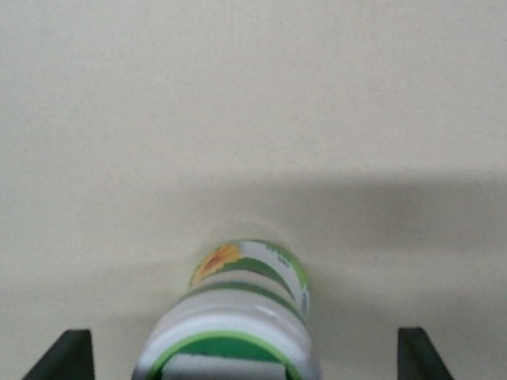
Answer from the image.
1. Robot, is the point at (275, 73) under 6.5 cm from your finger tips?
No
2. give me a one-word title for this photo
container
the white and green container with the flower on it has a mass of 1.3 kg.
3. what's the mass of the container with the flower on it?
it has a mass of 1.3 kg.
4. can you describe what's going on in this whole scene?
a white and green container with a yellow-orange flower on its label sits on a plain, pale surface near the bottom of the view. two dark gripper fingertips poke in at the lower left and lower right, on either side of it. a soft shadow stretches across the surface to the right.
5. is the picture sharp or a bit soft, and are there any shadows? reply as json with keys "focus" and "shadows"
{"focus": "a bit soft", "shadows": true}
